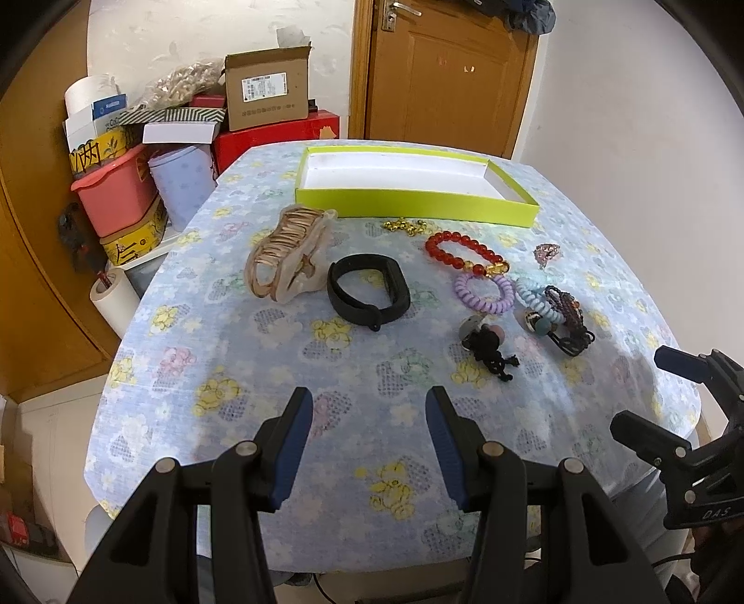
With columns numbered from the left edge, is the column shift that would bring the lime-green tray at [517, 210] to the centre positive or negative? Negative.
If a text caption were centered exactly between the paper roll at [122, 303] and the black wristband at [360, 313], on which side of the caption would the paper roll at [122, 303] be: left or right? Left.
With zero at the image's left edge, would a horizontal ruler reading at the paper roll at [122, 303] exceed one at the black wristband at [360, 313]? No.
